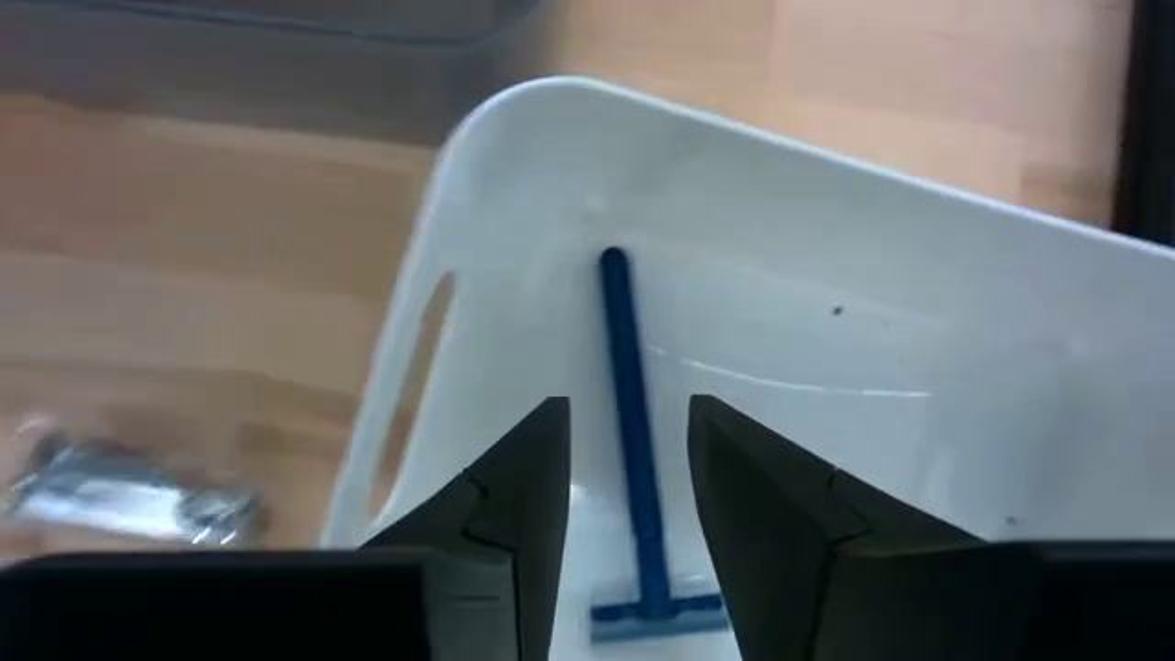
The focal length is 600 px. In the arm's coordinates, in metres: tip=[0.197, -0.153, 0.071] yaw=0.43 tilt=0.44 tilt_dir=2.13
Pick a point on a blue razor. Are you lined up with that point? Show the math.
Blue razor: pixel (625, 432)
Spot straight below the gripper: (634, 409)
Offset right in the picture: about -0.002 m
Offset up in the picture: about -0.008 m
Picture right, in the arm's axes = (cos(yaw), sin(yaw)) = (cos(0.43), sin(0.43)) = (0.909, 0.417)
Picture up, in the arm's axes = (-sin(yaw), cos(yaw)) = (-0.417, 0.909)
Move = offset right * picture right + offset up * picture up = -0.002 * (0.909, 0.417) + (-0.008) * (-0.417, 0.909) = (0.002, -0.008) m
New position = tip + move = (0.197, -0.153) + (0.002, -0.008) = (0.199, -0.161) m
Distance to move = sqrt(0.002^2 + (-0.008)^2) = 0.008 m
Lined up (within 0.02 m)? 0.008 < 0.02, so yes
